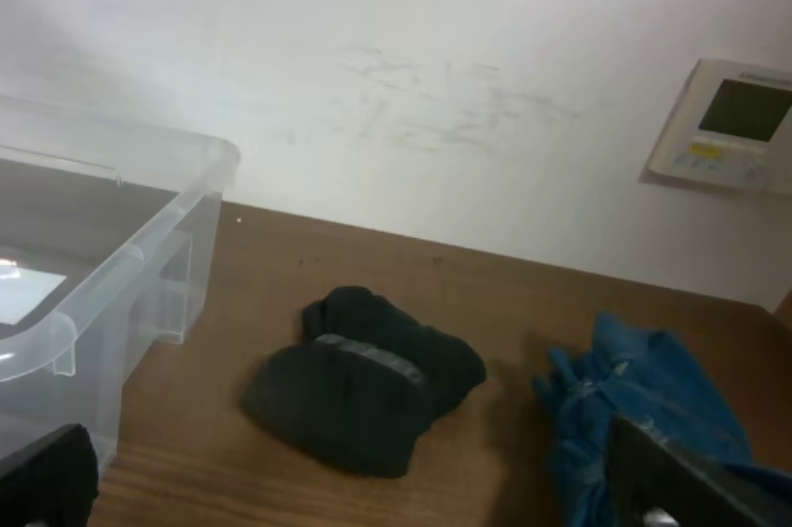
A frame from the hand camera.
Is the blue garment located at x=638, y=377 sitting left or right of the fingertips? right
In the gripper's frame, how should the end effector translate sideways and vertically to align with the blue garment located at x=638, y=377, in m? 0.218 meters to the right and 0.141 meters down
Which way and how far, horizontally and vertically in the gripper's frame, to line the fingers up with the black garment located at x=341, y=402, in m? 0.007 meters to the right and 0.124 meters down
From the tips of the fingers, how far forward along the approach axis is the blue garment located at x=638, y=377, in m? 0.212 meters
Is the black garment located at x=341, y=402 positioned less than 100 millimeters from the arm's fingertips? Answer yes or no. no
